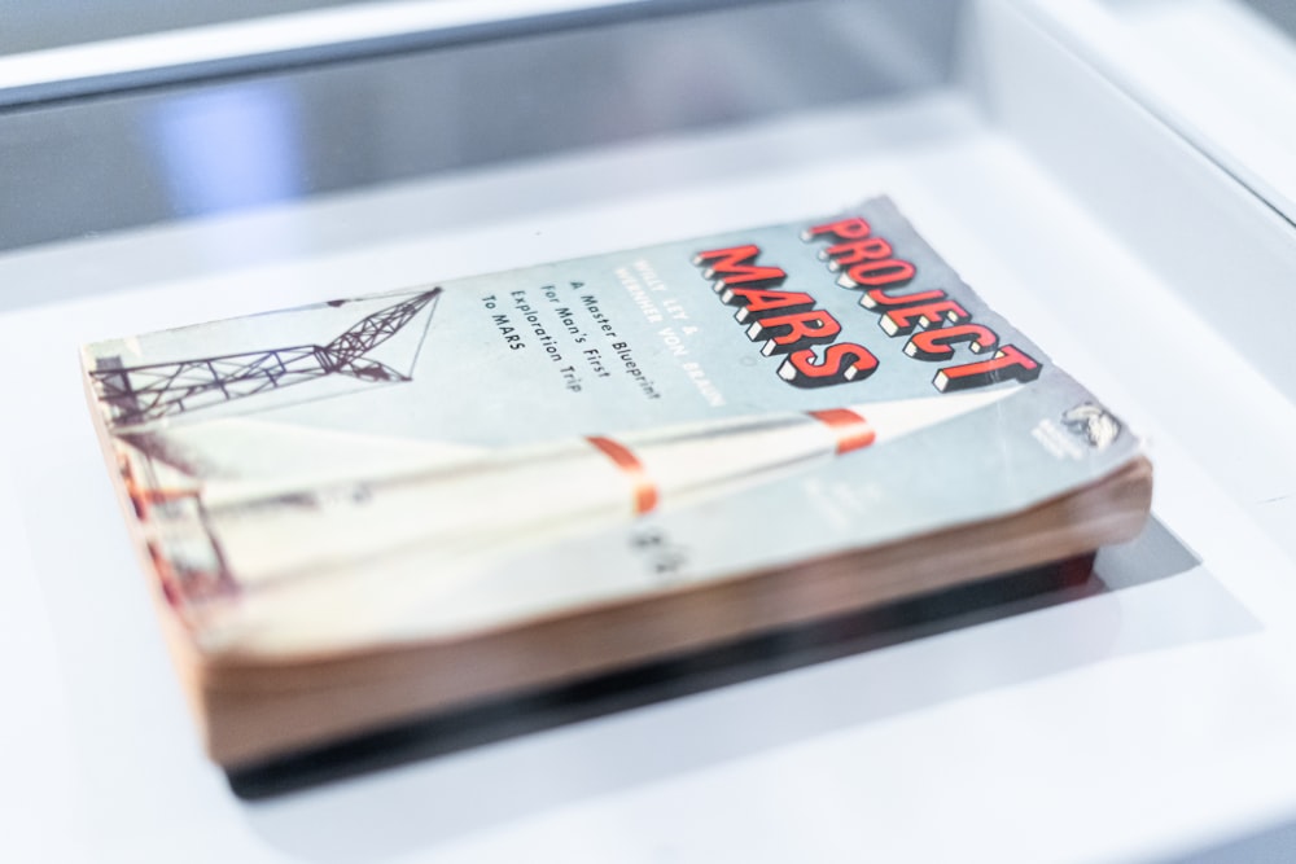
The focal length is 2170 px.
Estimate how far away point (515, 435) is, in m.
0.370
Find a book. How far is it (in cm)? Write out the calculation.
Position in the image: (589, 470)
Edge pixels: (138, 533), (1094, 400)
Span in pixels = sqrt((1094 - 138)^2 + (533 - 400)^2) = 965 px
Real span: about 16.2 cm
Distance from the camera = focal length * real span / span in pixels = 2170 * 16.2 / 965 = 36.4 cm
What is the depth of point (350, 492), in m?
0.354
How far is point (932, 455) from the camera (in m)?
0.369
